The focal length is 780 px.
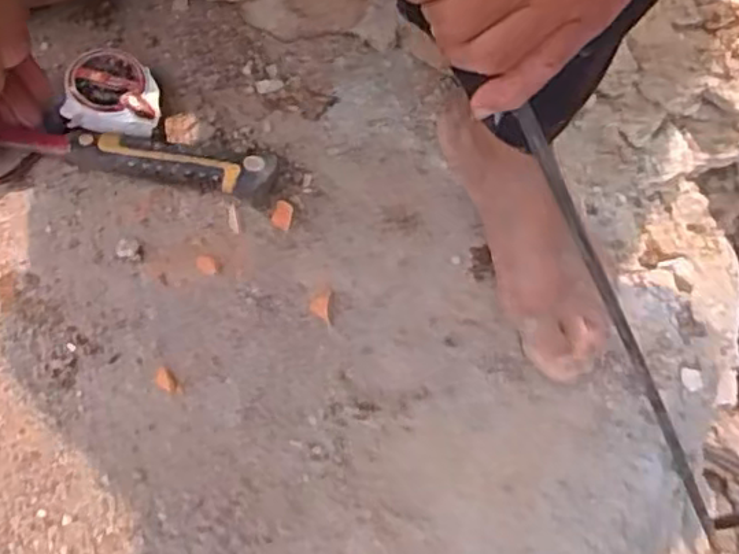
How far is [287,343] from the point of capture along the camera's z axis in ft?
1.80

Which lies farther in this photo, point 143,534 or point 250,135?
point 250,135

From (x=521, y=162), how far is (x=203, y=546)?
0.32 m

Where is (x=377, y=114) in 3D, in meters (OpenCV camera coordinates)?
(0.005, -0.136, 0.644)

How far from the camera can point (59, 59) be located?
1.939 feet

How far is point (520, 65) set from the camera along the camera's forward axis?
0.35 m

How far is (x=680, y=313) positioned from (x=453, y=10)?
392 millimetres

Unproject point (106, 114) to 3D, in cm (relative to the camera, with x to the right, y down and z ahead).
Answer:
(-19.5, -12.0, 54.7)

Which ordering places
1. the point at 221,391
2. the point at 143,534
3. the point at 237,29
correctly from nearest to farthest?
1. the point at 143,534
2. the point at 221,391
3. the point at 237,29

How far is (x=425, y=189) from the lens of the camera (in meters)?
0.63

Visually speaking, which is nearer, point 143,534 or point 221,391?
point 143,534

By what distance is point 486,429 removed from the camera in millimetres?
553

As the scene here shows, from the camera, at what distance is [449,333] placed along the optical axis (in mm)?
574

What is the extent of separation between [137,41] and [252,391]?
0.31 m

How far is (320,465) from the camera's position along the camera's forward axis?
512mm

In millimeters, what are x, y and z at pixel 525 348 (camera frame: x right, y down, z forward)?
(101, 44, 581)

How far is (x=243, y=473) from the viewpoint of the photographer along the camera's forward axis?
1.638ft

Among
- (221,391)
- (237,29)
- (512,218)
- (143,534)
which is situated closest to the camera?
(143,534)

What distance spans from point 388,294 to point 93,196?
0.23 m

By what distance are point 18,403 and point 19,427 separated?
1.4 cm

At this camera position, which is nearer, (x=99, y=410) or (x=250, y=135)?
(x=99, y=410)

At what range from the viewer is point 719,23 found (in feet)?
2.06

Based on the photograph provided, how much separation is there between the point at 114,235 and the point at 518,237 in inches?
11.16
